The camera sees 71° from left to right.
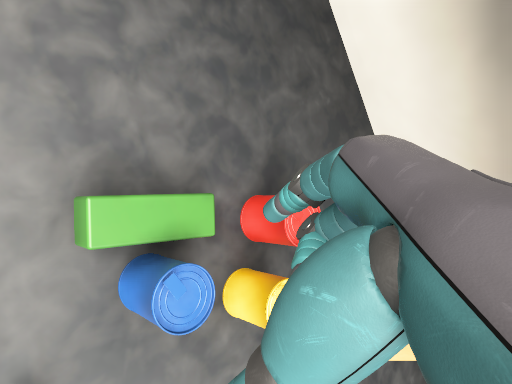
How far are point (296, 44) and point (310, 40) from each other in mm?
37

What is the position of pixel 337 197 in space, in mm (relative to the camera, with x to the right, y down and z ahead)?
(26, 2, 113)

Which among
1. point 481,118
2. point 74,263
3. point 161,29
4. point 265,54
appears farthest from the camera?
point 481,118

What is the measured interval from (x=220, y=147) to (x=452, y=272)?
438mm

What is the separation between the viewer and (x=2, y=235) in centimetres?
33.0

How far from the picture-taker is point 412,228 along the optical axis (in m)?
0.074

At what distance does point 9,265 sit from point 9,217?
44 millimetres

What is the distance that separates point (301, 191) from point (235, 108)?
357 mm

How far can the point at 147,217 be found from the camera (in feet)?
1.200

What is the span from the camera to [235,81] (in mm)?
503

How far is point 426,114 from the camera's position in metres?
0.714

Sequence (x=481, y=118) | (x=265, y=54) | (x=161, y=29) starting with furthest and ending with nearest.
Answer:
1. (x=481, y=118)
2. (x=265, y=54)
3. (x=161, y=29)

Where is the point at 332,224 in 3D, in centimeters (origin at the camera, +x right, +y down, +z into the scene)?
(3.3, 1.4, 15.6)

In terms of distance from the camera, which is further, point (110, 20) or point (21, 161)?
point (110, 20)

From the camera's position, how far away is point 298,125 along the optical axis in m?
0.583

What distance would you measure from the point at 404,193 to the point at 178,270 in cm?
29.4

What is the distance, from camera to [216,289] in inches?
18.75

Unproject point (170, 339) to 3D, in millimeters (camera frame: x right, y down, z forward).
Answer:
(-102, 176, 433)

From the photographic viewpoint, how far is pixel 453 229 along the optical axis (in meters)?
0.066

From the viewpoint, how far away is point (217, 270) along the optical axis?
0.478 m

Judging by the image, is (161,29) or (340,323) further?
(161,29)

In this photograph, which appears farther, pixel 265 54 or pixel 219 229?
pixel 265 54

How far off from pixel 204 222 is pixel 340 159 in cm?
30.2
